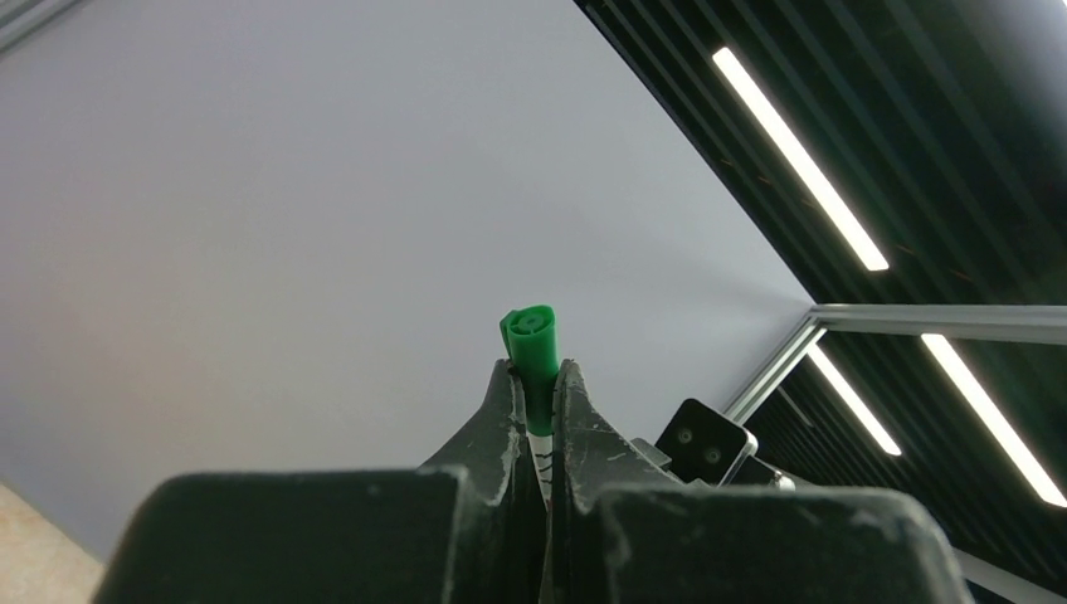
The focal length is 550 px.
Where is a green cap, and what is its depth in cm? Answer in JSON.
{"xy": [527, 326], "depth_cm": 12.2}
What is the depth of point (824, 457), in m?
4.266
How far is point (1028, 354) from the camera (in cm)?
255.6
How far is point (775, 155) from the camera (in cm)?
273.5
